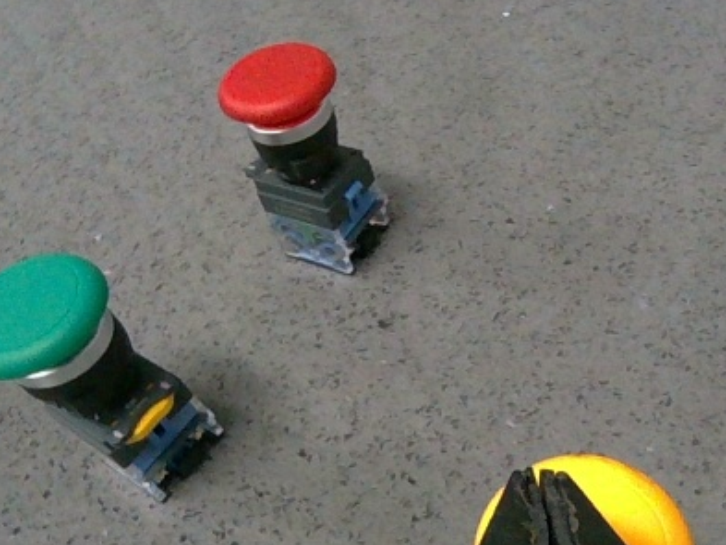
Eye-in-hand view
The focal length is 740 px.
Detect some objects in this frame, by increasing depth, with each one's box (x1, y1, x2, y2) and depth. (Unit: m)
- yellow push button: [127, 394, 175, 445], 0.209 m
- red push button: [218, 42, 336, 129], 0.236 m

